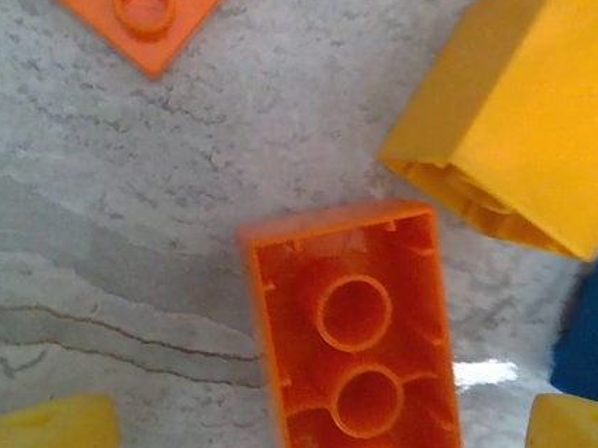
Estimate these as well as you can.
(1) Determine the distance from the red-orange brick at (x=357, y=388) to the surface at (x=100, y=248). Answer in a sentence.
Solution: The red-orange brick at (x=357, y=388) and the surface at (x=100, y=248) sit about 54 mm from each other.
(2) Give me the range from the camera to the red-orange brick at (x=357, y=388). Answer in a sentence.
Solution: In this image, the depth of the red-orange brick at (x=357, y=388) is roughly 102 mm.
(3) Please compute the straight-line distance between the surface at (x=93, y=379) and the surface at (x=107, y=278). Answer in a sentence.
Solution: The Euclidean distance from the surface at (x=93, y=379) to the surface at (x=107, y=278) measures 20 mm.
